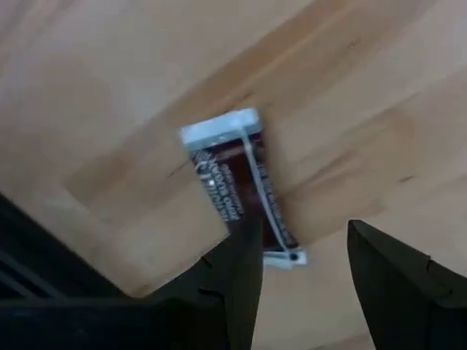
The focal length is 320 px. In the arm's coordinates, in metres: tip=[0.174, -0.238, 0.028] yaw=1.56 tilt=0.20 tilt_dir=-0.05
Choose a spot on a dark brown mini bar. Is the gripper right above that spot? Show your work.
Dark brown mini bar: at (241, 185)
Going straight down, the gripper lands at: (302, 181)
Error right in the picture ≈ -0.026 m
Error up in the picture ≈ 0.003 m
Picture right, in the arm's axes = (cos(yaw), sin(yaw)) = (cos(1.56), sin(1.56)) = (0.011, 1.000)
Picture up, in the arm's axes = (-sin(yaw), cos(yaw)) = (-1.000, 0.011)
Move = error right · picture right + error up · picture up = -0.026 · (0.011, 1.000) + 0.003 · (-1.000, 0.011) = (-0.003, -0.026) m
Target = tip + move = (0.174, -0.238) + (-0.003, -0.026) = (0.171, -0.264) m
Distance to move = √((-0.003)² + (-0.026)²) = 0.026 m
Lined up (within 0.02 m)? 0.026 ≥ 0.02, so no
